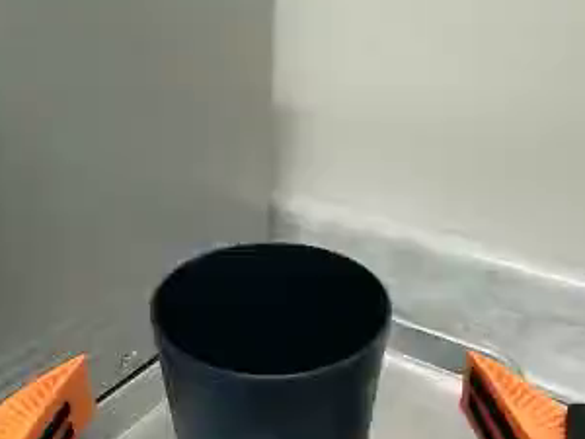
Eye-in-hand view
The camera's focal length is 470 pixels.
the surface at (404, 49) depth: 39.1cm.
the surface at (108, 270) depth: 27.8cm.
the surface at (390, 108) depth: 41.0cm.
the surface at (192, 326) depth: 19.1cm.
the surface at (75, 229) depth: 25.2cm.
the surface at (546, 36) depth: 33.9cm.
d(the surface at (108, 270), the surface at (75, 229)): 3.7cm.
